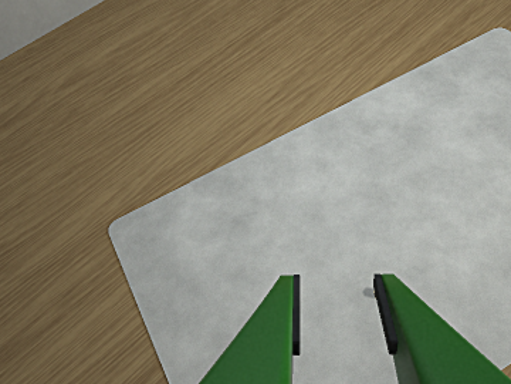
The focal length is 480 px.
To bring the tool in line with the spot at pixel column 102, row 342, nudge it left.
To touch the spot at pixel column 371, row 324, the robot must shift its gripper 2.2 inches to the right, 8.2 inches down and 8.8 inches forward.
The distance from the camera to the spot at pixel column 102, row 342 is 18.2 inches.
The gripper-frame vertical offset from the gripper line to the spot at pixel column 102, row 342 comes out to 9.5 inches down.
